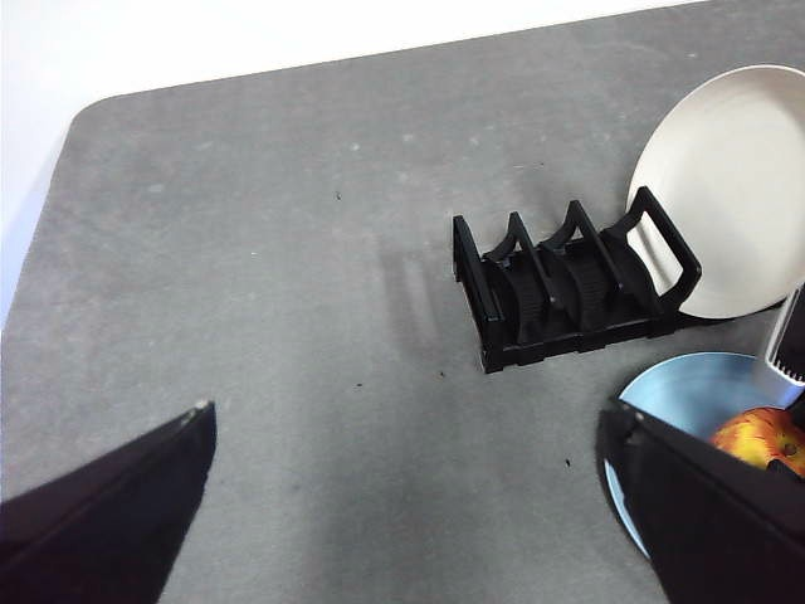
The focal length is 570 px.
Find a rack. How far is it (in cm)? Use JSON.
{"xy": [566, 282], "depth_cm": 52.6}
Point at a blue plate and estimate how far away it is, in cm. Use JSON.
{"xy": [681, 390], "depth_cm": 46.5}
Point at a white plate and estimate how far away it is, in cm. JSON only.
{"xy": [737, 178], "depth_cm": 48.0}
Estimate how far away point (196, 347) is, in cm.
53.6
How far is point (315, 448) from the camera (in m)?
0.468
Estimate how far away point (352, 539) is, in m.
0.424
